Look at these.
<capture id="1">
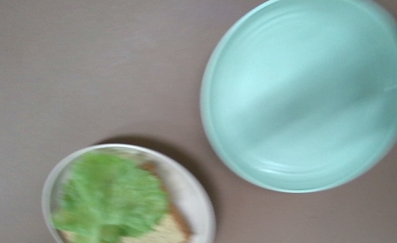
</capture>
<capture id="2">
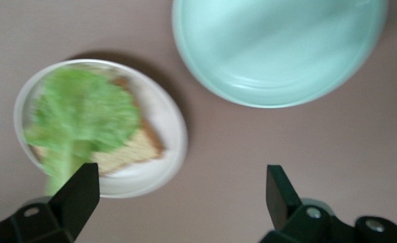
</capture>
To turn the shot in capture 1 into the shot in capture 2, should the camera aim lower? yes
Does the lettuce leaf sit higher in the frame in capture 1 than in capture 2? no
